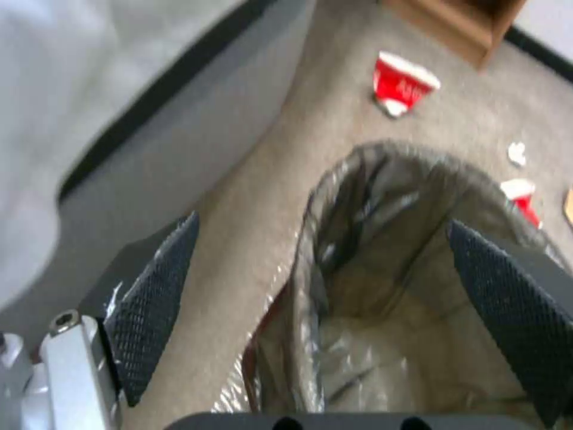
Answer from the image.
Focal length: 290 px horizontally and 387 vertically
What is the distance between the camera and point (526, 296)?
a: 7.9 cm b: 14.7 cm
a: 7.9 cm

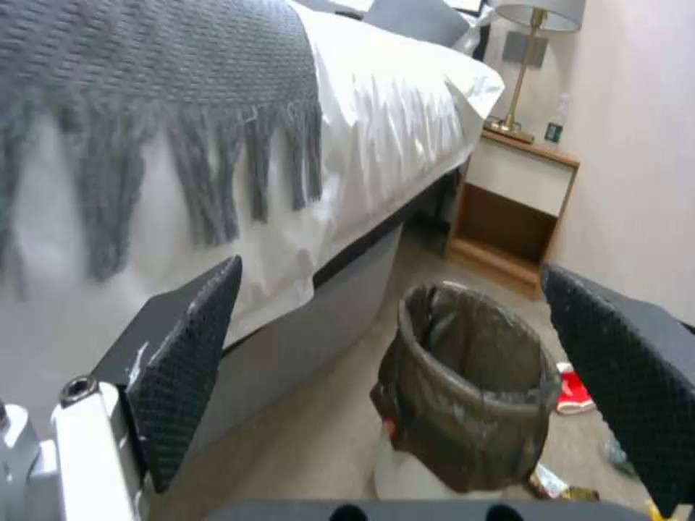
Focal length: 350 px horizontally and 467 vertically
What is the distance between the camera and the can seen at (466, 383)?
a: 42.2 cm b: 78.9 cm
a: 42.2 cm

